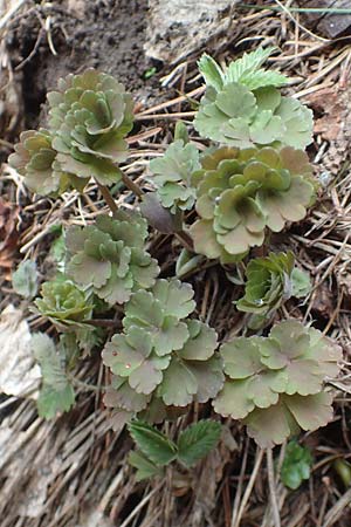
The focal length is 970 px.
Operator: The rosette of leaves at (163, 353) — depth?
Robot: 15 inches from the camera.
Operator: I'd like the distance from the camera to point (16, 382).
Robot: About 18 inches.
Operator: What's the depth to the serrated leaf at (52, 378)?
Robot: It's roughly 17 inches from the lens.
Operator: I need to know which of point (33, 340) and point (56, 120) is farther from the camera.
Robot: Point (33, 340) is deeper.
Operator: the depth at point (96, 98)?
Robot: About 15 inches.
